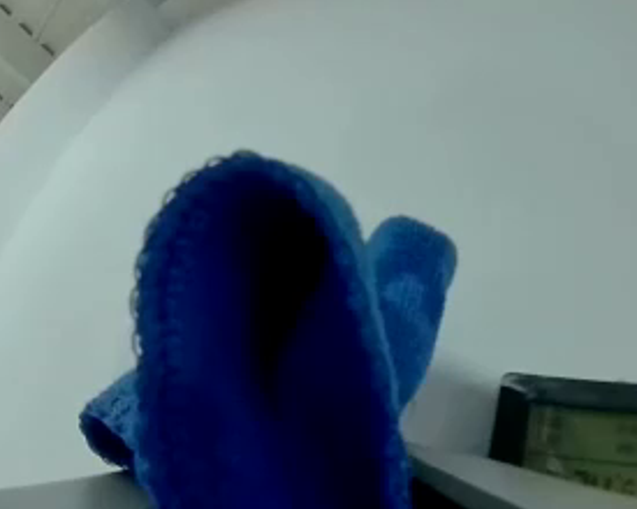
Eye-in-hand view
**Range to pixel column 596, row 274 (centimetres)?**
About 9.5cm.

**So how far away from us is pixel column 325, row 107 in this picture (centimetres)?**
About 25.1cm.

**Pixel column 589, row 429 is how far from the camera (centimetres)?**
About 6.8cm.

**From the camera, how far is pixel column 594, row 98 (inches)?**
About 4.9in.

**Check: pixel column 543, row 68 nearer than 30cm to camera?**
Yes.

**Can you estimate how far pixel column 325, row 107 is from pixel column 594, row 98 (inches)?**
About 7.0in.

